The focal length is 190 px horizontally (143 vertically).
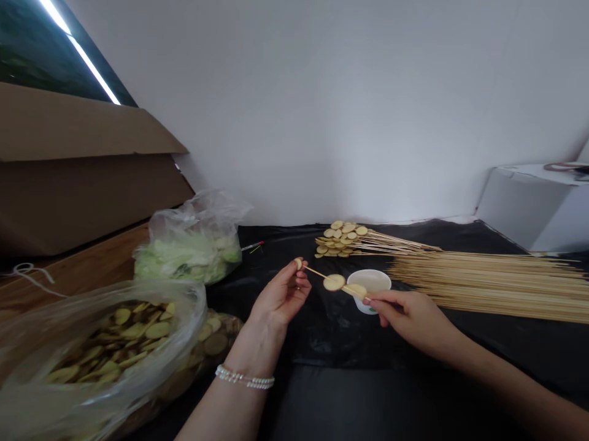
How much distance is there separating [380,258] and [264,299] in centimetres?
31.2

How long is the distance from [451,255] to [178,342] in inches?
21.03

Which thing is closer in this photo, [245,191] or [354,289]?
[354,289]

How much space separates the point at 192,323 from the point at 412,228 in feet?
1.99

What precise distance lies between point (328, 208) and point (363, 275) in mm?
391

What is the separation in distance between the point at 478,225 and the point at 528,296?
347 millimetres

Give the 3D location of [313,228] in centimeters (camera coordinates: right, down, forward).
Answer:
(7.2, 3.9, 70.8)

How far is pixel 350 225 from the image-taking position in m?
0.54

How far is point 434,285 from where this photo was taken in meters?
0.33

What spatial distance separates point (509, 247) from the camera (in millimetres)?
392

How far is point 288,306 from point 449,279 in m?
0.31

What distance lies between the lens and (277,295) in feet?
0.94

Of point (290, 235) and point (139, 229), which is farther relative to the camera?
point (290, 235)

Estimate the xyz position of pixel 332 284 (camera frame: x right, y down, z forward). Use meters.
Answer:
(0.060, 0.133, 0.291)

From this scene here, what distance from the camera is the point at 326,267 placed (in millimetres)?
465

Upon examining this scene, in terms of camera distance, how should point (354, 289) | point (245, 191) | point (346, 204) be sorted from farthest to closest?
1. point (245, 191)
2. point (346, 204)
3. point (354, 289)

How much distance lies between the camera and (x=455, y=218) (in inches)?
21.81

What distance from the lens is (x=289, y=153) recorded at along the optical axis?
656 mm

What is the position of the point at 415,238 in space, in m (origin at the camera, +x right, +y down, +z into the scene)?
(0.360, 0.071, 0.513)

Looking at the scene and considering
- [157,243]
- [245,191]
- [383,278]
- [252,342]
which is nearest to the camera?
[252,342]

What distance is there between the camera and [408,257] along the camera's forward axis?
42.5 cm

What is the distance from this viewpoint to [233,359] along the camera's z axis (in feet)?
0.78
